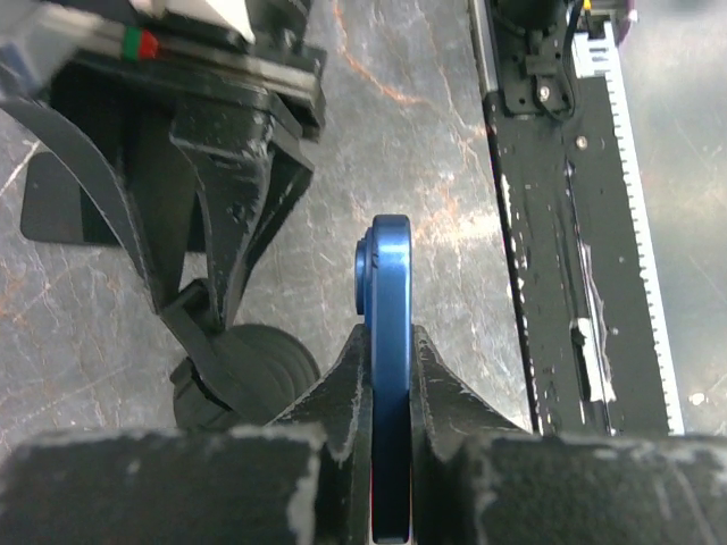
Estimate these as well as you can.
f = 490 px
<question>Give me the range from the camera to the spot at 459,120.
1. 0.196 metres
2. 0.425 metres</question>
<answer>2</answer>
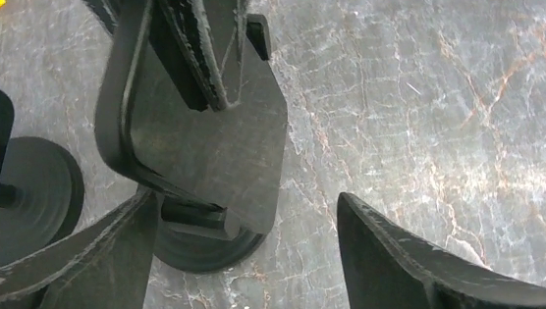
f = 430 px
<question>Give me the range from the camera to the spot at 156,3.
1. 0.093 metres
2. 0.170 metres</question>
<answer>1</answer>
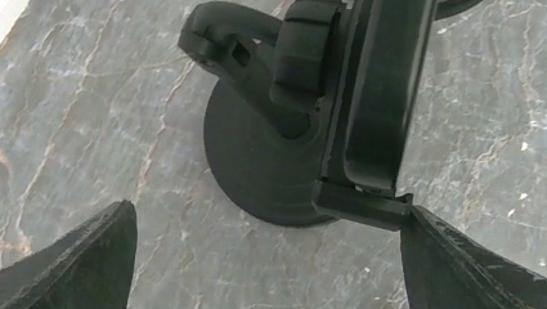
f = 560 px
<question>Give me the range from the camera to the spot at 300,140.
1. 0.309 metres
2. 0.146 metres
3. 0.652 metres</question>
<answer>1</answer>
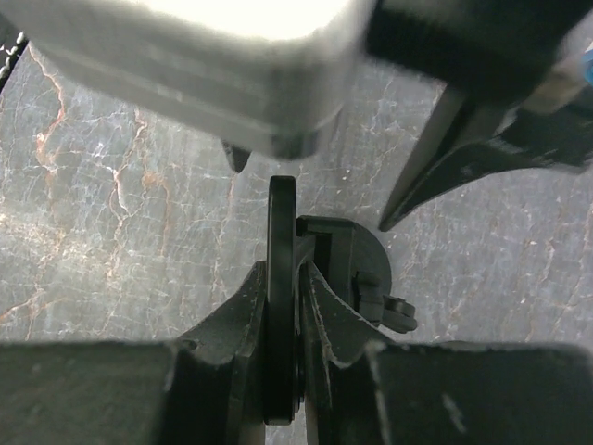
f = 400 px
<question>Give me the range from the camera to the spot at 214,268.
1. 0.636 metres
2. 0.352 metres
3. 0.195 metres</question>
<answer>2</answer>
